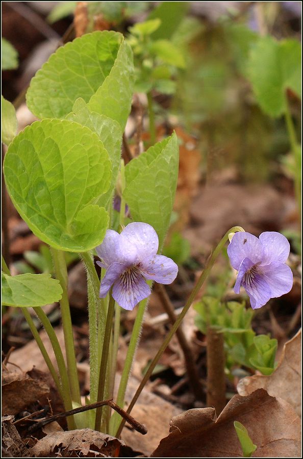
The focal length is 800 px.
Query: How far back from the lens is the brown stick @ 87,407 in mm? Format: JSON
Result: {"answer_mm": 207}
Query: Tell me the distance from the viewpoint to the dry brown leaf @ 281,377. Use mm. Format: JSON
Result: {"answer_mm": 247}
Query: What distance is the green heart-shaped leaf @ 59,182 from the camera at in mm? Format: JSON
Result: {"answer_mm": 199}
Query: Which would the camera see as farther away: the spot at 40,79 or the spot at 18,171? Format: JSON
Result: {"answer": "spot at 40,79"}
Query: I want to know how far the pale purple flower @ 132,263 is from the camera. Use mm. Format: JSON
Result: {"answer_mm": 195}
